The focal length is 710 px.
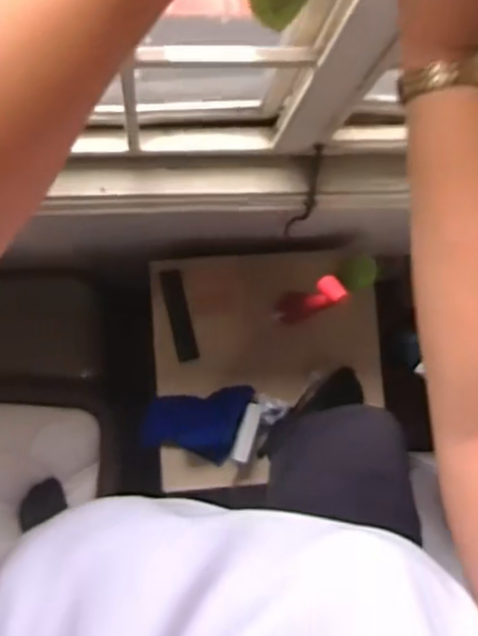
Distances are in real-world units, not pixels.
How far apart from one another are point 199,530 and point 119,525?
36 millimetres

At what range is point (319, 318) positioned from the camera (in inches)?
48.75

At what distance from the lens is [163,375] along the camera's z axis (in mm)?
1247

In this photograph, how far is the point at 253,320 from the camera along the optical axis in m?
1.257

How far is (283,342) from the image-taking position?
125.5 cm

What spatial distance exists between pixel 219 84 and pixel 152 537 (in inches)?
28.56

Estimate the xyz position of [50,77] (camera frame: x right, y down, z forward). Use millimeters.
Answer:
(-71, -91, 263)

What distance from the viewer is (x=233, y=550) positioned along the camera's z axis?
0.315 metres

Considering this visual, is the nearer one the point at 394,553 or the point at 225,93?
the point at 394,553

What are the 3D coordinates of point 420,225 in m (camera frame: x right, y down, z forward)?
(0.101, -0.052, 0.396)

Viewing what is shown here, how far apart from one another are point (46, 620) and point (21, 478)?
113.6 cm

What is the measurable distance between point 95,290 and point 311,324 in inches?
18.50

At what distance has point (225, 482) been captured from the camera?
4.149ft

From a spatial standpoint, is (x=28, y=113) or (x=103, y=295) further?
(x=103, y=295)

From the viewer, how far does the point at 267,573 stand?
0.306 m

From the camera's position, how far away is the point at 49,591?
0.863 feet

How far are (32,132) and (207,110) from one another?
62.3cm

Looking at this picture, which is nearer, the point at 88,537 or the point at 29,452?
the point at 88,537

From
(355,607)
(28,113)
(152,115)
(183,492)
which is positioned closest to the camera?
(28,113)

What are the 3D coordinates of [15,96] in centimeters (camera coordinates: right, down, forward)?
(-8.3, -8.2, 25.7)

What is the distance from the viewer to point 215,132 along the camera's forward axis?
2.878ft

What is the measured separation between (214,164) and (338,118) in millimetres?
182

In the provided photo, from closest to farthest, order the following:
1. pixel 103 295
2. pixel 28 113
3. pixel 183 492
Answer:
pixel 28 113, pixel 183 492, pixel 103 295
